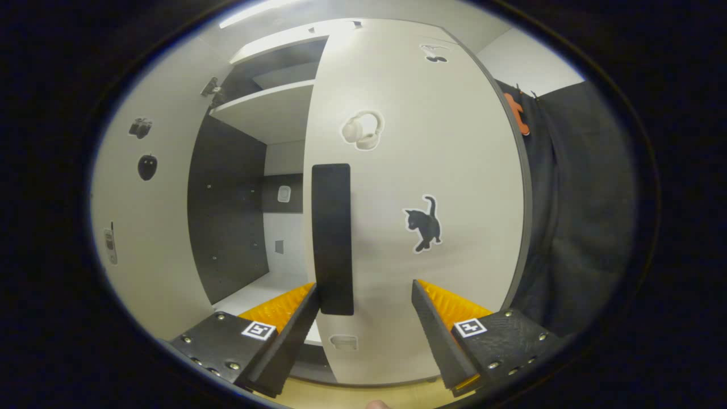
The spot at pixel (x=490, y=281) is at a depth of 16 cm.
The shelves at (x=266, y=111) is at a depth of 29 cm.
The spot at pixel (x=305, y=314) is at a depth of 10 cm.
